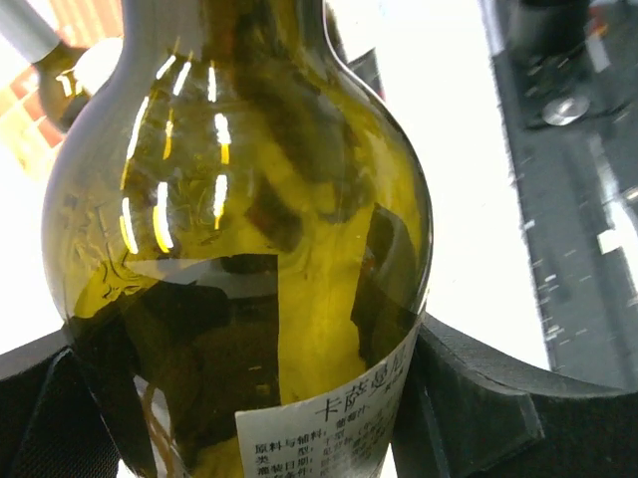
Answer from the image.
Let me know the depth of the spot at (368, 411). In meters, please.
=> 0.08 m
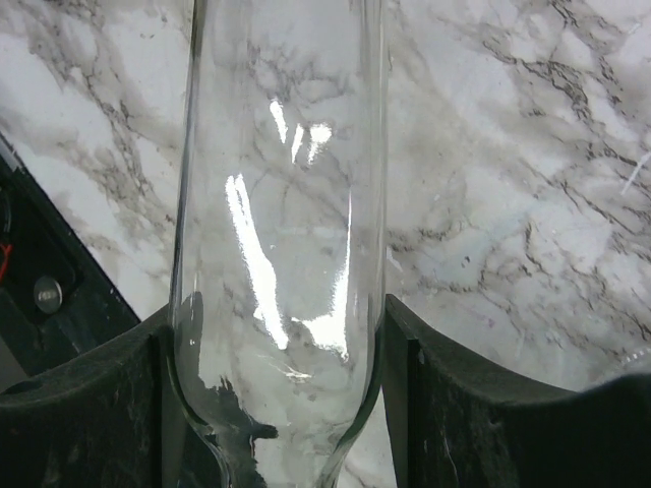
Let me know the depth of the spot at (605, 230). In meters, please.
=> 0.24 m
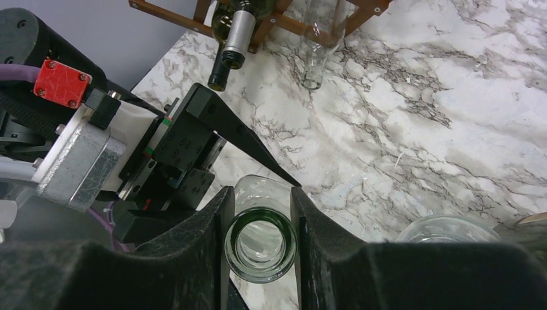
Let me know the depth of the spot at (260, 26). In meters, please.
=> 0.45 m
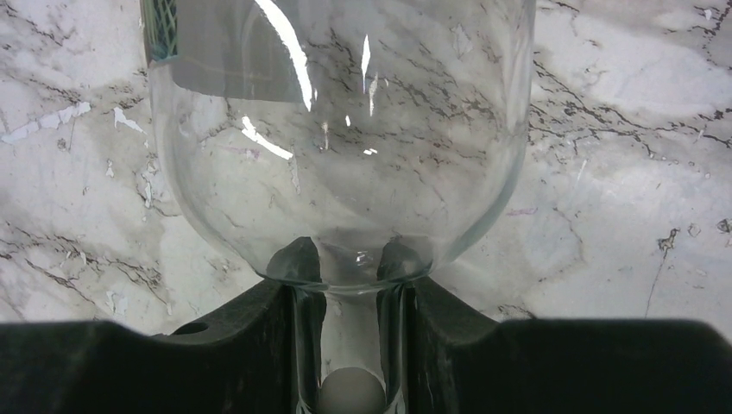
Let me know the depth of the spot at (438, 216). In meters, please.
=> 0.15 m
